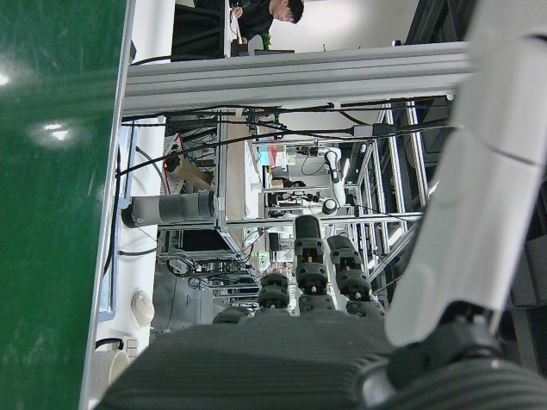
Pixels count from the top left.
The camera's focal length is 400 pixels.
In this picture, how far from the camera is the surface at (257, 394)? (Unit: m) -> 0.102 m
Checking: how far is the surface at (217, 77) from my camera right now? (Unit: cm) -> 52.3 cm
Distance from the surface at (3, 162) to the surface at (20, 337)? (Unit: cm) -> 10.2 cm
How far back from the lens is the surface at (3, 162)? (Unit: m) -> 0.227 m
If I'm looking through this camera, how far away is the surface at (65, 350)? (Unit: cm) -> 26.8 cm
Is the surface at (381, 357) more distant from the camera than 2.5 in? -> Yep
